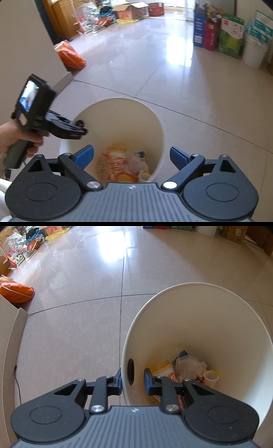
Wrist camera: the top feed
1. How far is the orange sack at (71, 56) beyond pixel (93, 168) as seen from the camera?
46.9 centimetres
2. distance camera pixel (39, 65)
65.3 centimetres
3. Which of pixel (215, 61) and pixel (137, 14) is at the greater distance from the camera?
pixel (137, 14)
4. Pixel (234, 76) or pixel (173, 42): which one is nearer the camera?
pixel (234, 76)
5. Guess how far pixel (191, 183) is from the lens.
5.5 centimetres
